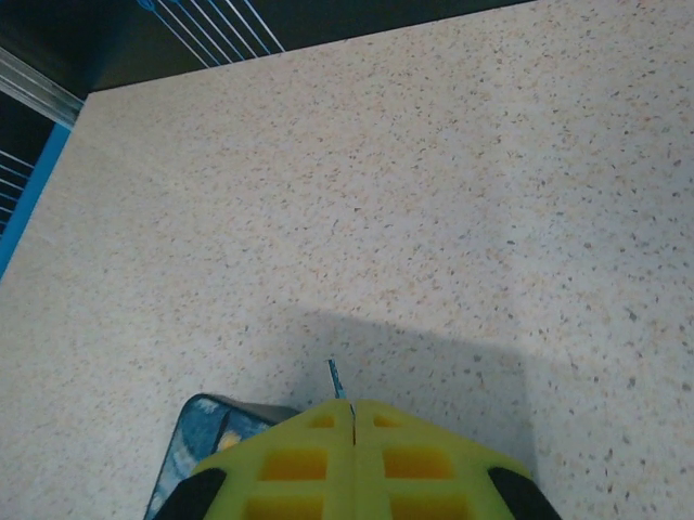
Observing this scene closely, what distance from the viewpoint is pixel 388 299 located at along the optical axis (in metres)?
0.27

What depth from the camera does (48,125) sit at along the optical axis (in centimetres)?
64.3

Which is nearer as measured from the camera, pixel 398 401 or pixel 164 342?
pixel 398 401

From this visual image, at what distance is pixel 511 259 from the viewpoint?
244mm

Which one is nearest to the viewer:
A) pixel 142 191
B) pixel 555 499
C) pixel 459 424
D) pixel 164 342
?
pixel 555 499

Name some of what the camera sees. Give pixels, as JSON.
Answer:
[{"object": "key", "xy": [334, 377]}]

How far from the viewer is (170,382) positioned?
0.34 meters

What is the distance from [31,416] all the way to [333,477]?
0.48 m

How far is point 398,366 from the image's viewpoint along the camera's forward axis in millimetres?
254

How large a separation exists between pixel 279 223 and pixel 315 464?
28.0cm

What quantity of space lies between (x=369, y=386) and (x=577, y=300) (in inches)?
4.96

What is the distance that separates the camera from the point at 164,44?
46.2cm

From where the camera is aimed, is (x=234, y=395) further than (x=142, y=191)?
No

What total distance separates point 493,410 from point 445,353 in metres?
0.04

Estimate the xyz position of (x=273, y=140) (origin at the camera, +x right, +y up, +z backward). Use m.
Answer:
(-0.067, 0.111, -0.378)

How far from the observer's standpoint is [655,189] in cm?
22.1

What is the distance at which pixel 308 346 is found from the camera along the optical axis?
28.8cm

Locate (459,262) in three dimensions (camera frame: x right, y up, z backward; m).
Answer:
(0.067, 0.001, -0.258)
